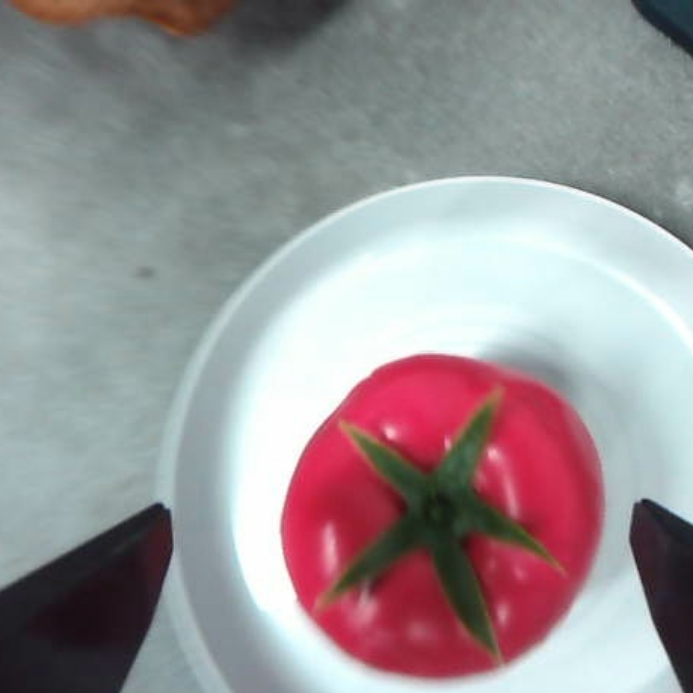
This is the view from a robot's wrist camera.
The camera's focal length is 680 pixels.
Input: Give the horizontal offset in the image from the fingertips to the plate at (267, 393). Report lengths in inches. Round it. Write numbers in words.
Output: Left: two inches.
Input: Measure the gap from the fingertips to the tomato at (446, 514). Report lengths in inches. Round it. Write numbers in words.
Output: One inch.
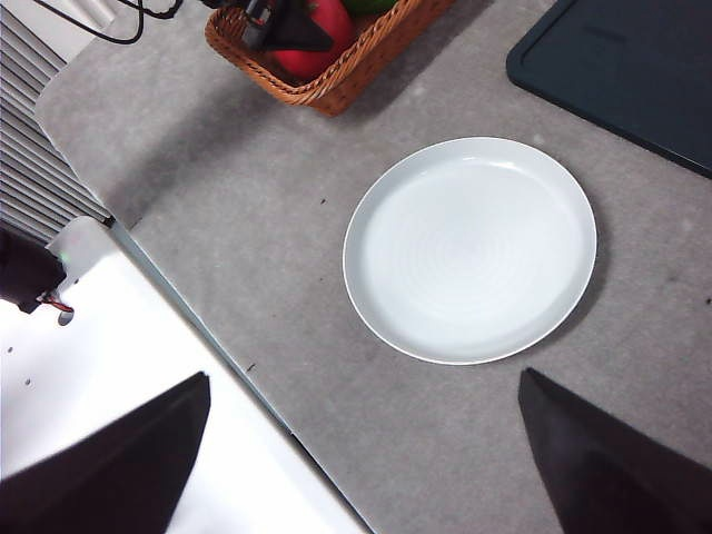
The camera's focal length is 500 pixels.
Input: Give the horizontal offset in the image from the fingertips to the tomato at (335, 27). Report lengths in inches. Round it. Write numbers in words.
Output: Left: one inch.
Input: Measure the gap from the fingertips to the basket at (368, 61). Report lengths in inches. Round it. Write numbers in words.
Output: Sixteen inches.
